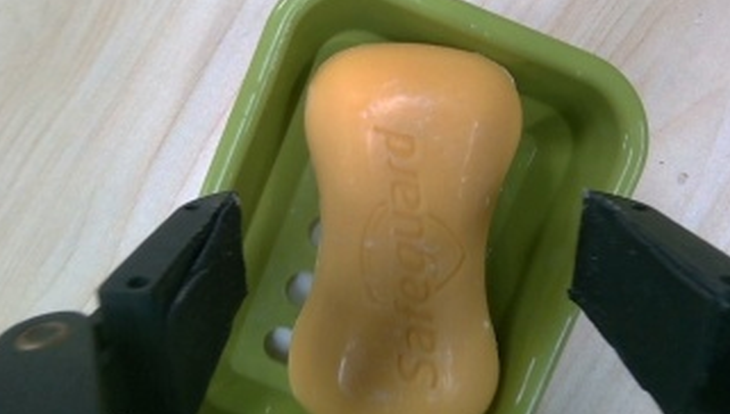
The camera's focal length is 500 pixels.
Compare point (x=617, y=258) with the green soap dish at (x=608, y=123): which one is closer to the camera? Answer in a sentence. It looks like point (x=617, y=258) is nearer.
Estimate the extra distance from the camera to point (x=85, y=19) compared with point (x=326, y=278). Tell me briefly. 3.2 cm, approximately.
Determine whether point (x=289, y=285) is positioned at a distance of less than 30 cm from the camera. Yes.
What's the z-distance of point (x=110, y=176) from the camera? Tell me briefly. Maybe 14.8 cm.
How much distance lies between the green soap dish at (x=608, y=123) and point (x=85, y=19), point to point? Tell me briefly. Straight line: 14.7 cm.
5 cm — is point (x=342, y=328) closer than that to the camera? No.
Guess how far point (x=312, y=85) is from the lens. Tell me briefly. 11.3 cm.
